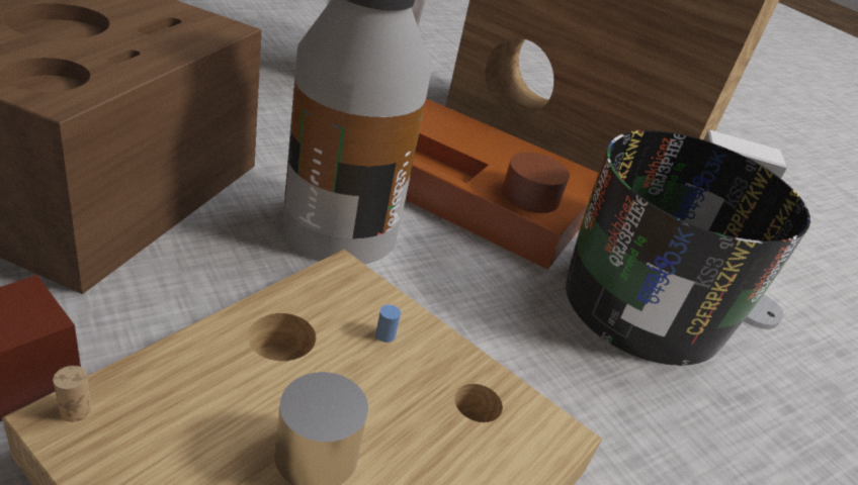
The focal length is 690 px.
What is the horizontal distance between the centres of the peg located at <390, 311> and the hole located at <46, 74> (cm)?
approximately 13.7 cm

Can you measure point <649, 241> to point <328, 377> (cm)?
approximately 13.4 cm

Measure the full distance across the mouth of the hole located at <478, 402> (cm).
approximately 1.6 cm

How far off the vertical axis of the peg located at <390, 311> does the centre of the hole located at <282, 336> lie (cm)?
approximately 3.6 cm

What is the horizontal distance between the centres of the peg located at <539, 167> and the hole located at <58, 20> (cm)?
approximately 21.0 cm

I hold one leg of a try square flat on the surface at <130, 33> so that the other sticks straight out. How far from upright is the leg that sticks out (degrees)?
approximately 0°

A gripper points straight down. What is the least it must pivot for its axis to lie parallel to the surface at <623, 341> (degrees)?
approximately 6°

